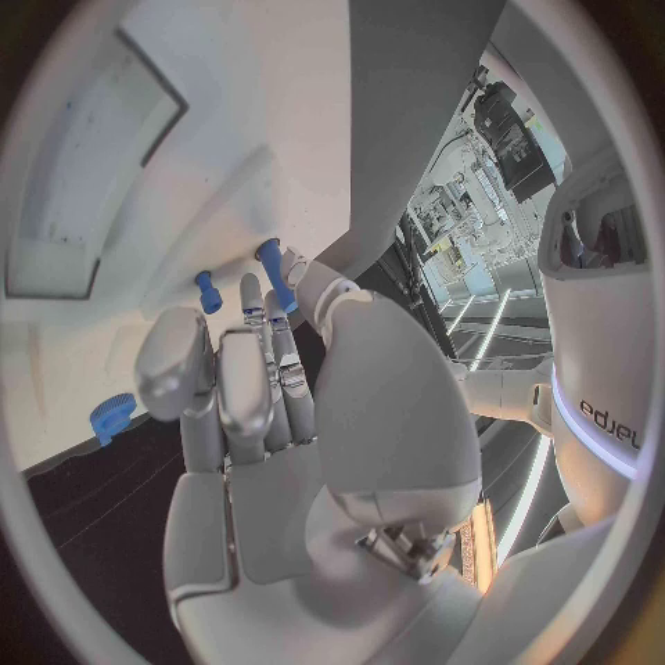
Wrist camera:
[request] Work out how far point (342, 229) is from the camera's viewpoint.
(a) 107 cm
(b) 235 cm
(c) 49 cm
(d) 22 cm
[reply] (d) 22 cm
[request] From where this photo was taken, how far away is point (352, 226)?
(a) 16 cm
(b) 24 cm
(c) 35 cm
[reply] (b) 24 cm
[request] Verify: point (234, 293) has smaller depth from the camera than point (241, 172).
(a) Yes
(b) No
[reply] (b) No
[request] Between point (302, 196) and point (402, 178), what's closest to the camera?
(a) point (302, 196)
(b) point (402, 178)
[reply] (a) point (302, 196)
